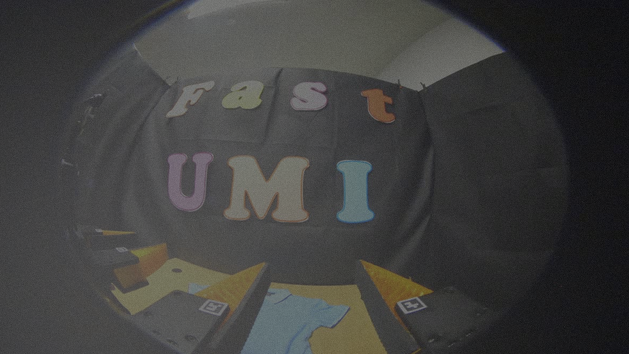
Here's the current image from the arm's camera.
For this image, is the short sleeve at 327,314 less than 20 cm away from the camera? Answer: no
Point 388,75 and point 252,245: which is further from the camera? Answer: point 388,75
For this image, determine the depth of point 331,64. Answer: ~155.7 cm
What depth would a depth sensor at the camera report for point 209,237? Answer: ~60.4 cm
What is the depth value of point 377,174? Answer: ~76.2 cm
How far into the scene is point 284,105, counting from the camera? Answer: ~80.5 cm
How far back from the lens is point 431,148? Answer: ~84.6 cm
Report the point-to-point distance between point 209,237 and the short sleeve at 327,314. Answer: ~59.5 cm
